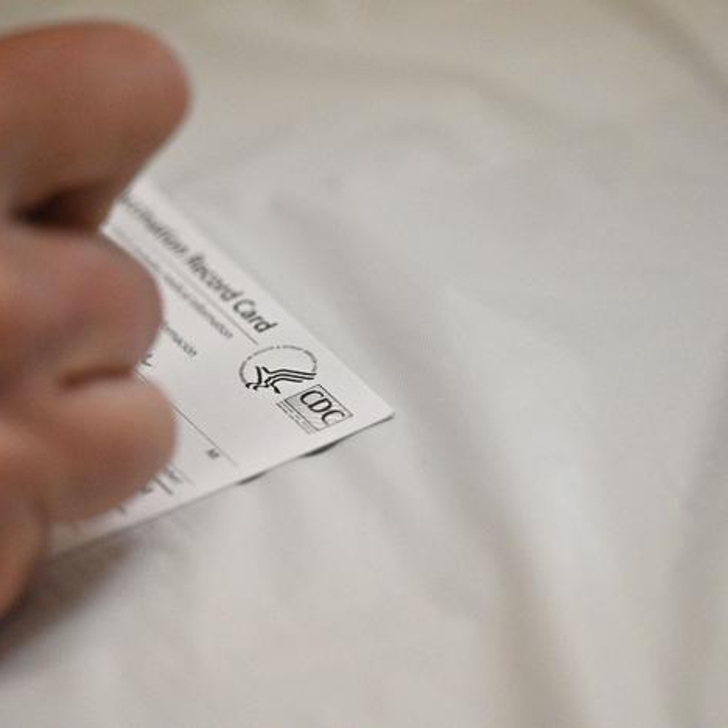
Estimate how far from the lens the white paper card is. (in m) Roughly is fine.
0.35

